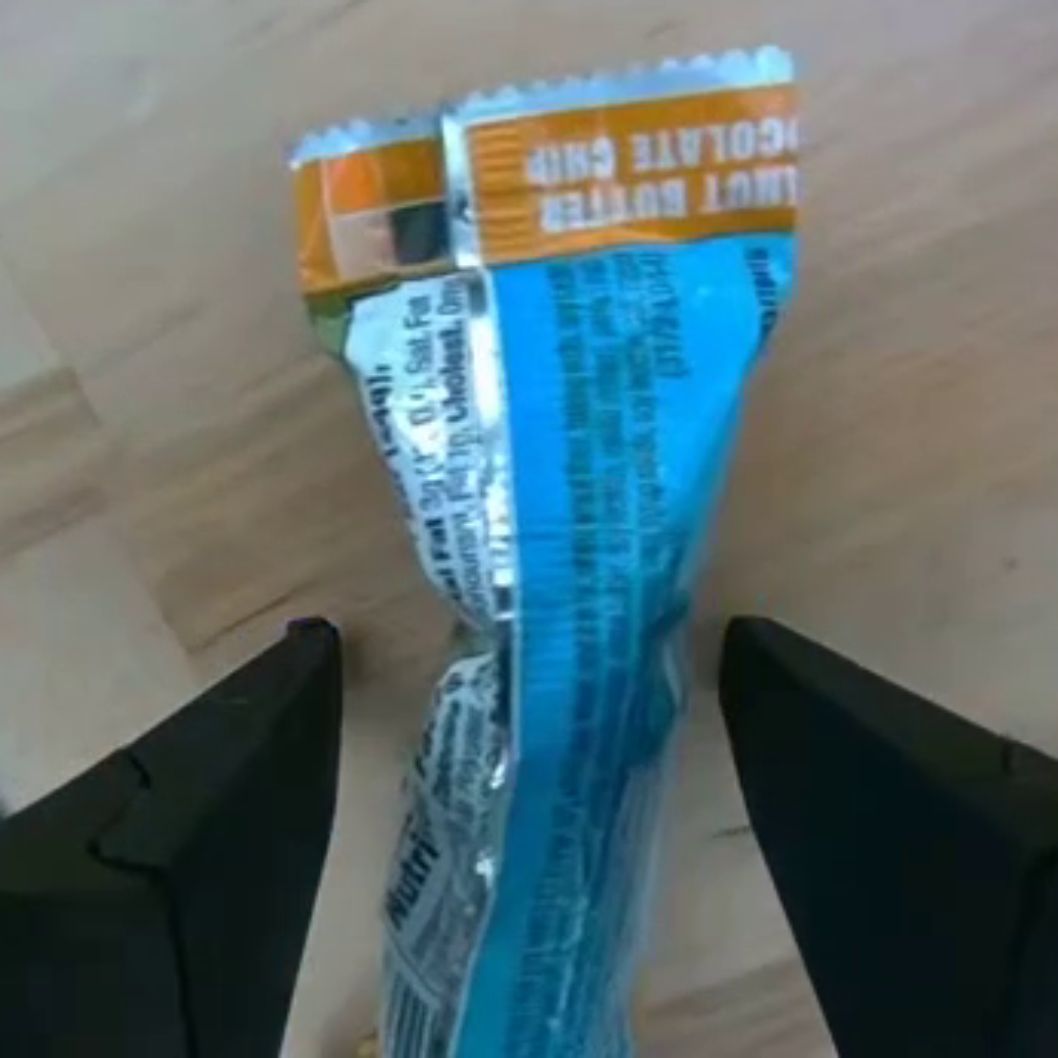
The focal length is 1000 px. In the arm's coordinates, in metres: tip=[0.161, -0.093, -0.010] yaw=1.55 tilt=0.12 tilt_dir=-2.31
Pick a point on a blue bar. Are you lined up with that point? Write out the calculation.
Blue bar: at (561, 600)
Going straight down, the gripper lands at: (560, 674)
Offset right in the image ≈ 0.000 m
Offset up in the image ≈ 0.019 m
Image right, in the arm's axes = (cos(yaw), sin(yaw)) = (cos(1.55), sin(1.55)) = (0.021, 1.000)
Image up, in the arm's axes = (-sin(yaw), cos(yaw)) = (-1.000, 0.021)
Move = offset right · image right + offset up · image up = 0.000 · (0.021, 1.000) + 0.019 · (-1.000, 0.021) = (-0.019, 0.000) m
New position = tip + move = (0.161, -0.093) + (-0.019, 0.000) = (0.142, -0.093) m
Length of the move = √((-0.019)² + 0.000²) = 0.019 m
Lined up (within 0.02 m)? 0.019 < 0.02, so yes
